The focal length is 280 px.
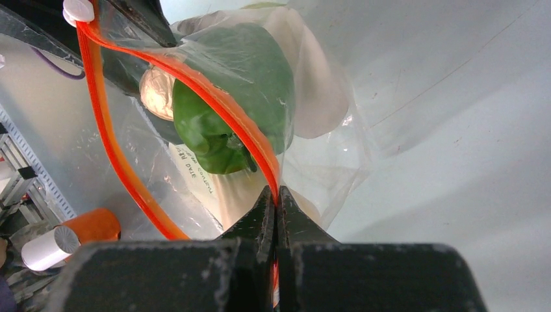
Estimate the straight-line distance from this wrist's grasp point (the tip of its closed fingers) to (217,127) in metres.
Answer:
0.047

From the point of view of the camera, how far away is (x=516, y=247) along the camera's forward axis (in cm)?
32.2

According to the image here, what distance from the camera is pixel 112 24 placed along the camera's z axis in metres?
0.178

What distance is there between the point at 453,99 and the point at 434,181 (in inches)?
3.83

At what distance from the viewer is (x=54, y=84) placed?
54.3 cm

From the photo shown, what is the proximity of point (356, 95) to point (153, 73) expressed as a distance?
0.801ft

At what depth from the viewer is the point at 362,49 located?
0.329 m

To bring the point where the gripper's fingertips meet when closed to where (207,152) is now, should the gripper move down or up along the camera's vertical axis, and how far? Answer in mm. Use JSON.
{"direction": "up", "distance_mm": 20}

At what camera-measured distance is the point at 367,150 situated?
357 mm

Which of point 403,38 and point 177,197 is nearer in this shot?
point 403,38

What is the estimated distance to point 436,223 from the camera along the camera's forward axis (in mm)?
349

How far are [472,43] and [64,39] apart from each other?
0.361m

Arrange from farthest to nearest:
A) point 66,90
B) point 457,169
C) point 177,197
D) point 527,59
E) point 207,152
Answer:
point 66,90 > point 177,197 > point 457,169 > point 527,59 > point 207,152

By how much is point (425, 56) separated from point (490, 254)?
0.249 meters

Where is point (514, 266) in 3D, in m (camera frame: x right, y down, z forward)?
(0.280, 0.129, 0.328)

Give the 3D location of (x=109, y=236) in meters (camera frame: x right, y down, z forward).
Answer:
(-0.329, 0.155, 0.542)

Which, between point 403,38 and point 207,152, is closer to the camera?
point 207,152

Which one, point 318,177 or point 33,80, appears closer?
point 318,177

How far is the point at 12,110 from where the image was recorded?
0.616 metres

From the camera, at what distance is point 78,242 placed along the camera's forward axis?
481mm

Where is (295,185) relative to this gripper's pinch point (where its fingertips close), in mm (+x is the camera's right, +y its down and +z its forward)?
(26, 23, 246)

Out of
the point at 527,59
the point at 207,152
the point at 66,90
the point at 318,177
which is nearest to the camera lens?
the point at 207,152

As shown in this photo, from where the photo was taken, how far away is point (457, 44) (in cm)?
29.4

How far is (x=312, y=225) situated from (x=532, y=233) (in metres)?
0.361

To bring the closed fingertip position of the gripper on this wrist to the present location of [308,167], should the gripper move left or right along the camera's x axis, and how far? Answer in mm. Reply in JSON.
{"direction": "right", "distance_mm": 43}

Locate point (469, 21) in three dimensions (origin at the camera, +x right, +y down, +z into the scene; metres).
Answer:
(0.198, -0.140, 0.285)
